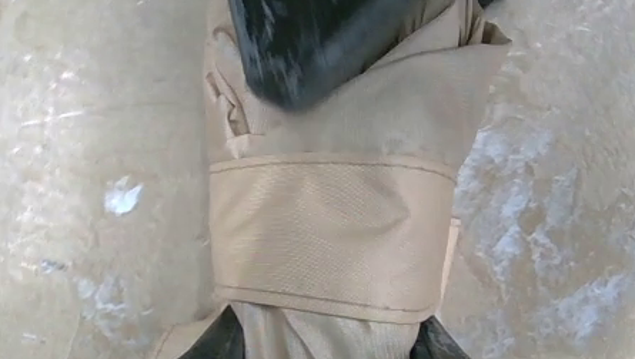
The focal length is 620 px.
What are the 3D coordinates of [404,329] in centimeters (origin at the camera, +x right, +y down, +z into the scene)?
(1.6, 2.7, 11.1)

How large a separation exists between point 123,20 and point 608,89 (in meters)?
0.128

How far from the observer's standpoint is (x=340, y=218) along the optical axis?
112mm

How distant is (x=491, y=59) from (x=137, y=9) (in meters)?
0.089

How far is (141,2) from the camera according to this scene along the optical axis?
0.159 meters

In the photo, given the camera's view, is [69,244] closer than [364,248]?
No

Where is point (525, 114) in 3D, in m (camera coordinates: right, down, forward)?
(0.056, -0.017, 0.167)

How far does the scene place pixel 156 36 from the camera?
0.160 meters

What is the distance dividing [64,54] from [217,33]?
47 mm

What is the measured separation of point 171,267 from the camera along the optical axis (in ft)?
0.540

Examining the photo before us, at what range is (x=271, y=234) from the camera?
118 millimetres

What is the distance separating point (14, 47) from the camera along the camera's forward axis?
15.8 centimetres

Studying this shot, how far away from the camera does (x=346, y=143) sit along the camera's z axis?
0.112 meters

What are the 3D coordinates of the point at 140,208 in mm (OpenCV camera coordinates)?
(-46, 8, 163)

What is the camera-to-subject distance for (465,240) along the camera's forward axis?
16.9 centimetres

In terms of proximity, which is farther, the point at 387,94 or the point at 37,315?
the point at 37,315

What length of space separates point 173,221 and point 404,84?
3.14 inches

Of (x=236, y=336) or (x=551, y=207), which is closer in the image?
(x=236, y=336)

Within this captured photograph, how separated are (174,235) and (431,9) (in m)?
0.088

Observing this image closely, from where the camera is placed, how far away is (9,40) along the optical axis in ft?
0.517

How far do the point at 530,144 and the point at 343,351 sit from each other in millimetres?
90
